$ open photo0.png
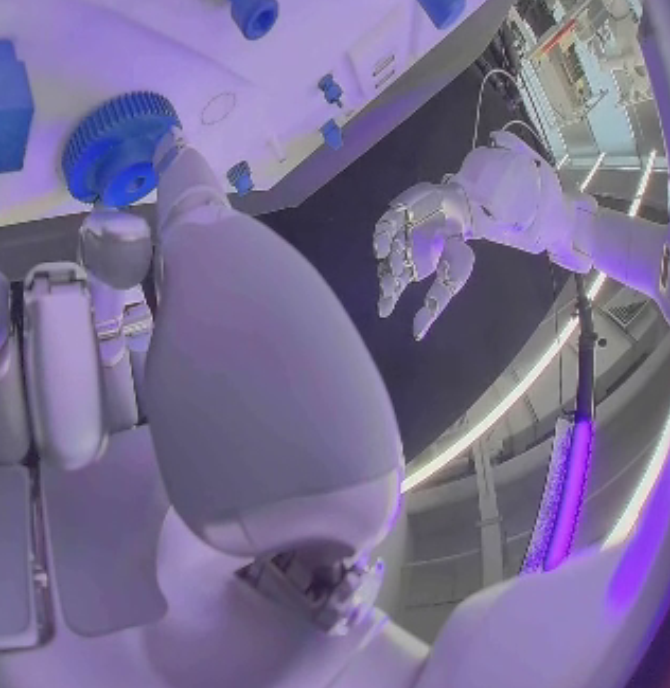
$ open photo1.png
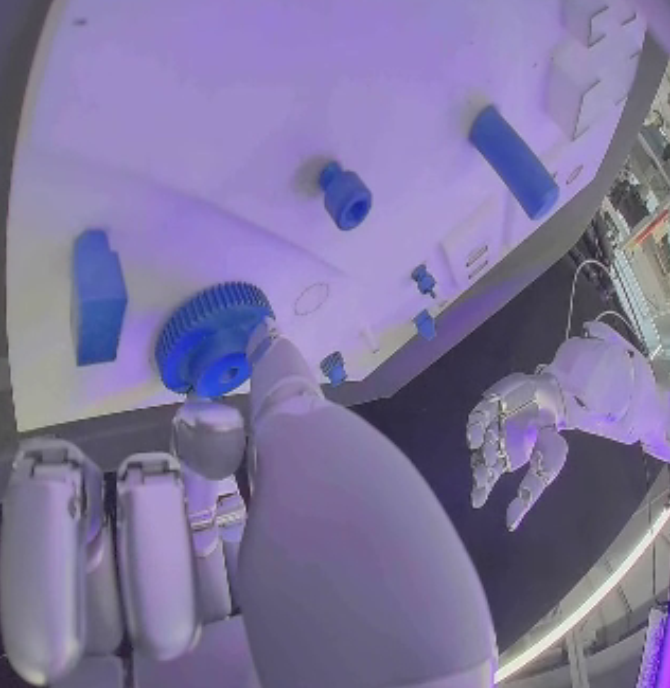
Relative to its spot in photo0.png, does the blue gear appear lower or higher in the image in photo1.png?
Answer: Lower
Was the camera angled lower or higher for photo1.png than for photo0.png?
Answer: Higher
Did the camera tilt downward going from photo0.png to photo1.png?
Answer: No
